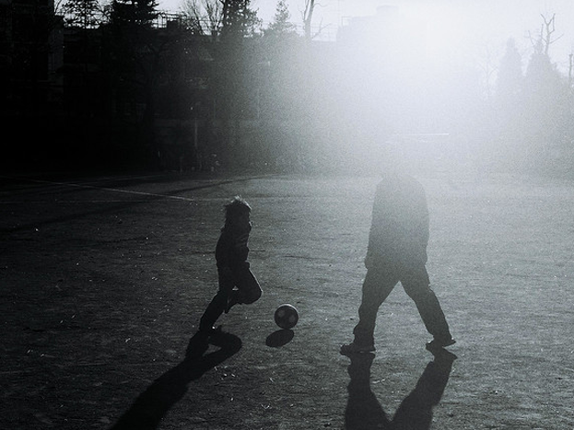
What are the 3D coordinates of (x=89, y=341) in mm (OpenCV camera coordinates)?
(-1781, 1140, 7753)

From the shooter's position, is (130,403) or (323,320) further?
(323,320)

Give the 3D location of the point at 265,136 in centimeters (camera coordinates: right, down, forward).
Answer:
(-123, -456, 5002)

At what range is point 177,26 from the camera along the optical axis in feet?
186

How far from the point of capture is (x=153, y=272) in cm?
1182

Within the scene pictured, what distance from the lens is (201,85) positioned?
5990cm

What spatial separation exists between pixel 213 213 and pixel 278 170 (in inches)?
898

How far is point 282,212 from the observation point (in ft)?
69.1

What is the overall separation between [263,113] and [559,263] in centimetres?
4232

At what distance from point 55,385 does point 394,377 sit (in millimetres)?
2555

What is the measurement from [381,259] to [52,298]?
436cm

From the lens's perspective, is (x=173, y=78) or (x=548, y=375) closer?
(x=548, y=375)

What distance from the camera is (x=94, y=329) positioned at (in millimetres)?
8245

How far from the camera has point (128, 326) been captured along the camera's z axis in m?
8.39

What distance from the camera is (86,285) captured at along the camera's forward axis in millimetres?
10702

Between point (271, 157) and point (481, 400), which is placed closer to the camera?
point (481, 400)

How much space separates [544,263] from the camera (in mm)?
12973

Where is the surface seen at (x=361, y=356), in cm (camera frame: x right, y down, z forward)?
(63, 119, 722)

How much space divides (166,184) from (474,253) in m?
18.8

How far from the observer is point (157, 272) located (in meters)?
11.8

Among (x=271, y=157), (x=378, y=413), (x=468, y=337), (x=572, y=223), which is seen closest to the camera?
(x=378, y=413)

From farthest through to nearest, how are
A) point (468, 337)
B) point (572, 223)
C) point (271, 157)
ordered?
point (271, 157), point (572, 223), point (468, 337)

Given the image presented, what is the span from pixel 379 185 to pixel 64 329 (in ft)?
10.9
